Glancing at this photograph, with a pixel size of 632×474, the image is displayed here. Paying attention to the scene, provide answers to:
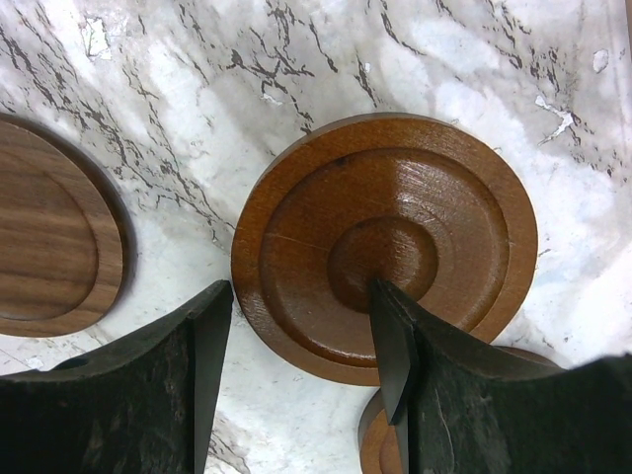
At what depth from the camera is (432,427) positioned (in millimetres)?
75

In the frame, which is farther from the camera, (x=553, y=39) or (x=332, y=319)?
(x=332, y=319)

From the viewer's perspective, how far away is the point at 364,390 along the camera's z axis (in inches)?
7.05

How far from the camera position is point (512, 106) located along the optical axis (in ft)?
0.41

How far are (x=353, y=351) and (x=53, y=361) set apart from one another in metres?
0.13

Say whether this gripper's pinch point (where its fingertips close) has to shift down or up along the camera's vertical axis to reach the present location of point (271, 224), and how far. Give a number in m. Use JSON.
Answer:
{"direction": "up", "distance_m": 0.023}

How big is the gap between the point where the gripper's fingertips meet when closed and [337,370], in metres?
0.04

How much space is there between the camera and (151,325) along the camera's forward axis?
99 millimetres

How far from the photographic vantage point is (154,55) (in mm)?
119

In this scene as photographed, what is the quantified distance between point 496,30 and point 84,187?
0.463ft

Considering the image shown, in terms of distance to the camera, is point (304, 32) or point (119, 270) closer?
point (304, 32)

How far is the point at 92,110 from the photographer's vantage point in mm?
126

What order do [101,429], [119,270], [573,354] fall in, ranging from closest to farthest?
1. [101,429]
2. [119,270]
3. [573,354]

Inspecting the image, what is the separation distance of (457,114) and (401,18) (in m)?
0.04

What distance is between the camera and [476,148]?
122 millimetres

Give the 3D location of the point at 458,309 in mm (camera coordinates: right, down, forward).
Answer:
(54, 27, 149)

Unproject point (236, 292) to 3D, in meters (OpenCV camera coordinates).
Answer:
(-0.030, 0.020, 0.145)

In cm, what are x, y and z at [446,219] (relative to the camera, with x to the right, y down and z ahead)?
(4.5, -0.7, 13.4)

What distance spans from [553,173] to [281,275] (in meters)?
0.10

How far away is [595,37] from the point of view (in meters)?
0.12

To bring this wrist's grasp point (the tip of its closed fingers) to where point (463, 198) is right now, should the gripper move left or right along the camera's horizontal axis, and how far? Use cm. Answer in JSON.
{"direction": "right", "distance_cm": 5.6}

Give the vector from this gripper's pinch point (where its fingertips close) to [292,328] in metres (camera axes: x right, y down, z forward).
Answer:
(-0.003, 0.017, 0.005)

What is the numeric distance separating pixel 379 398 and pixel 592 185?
121mm

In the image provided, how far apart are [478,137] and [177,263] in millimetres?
119

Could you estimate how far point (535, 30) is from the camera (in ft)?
0.38

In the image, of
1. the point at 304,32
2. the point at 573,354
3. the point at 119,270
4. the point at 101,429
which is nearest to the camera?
the point at 101,429

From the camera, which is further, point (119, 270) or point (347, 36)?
point (119, 270)
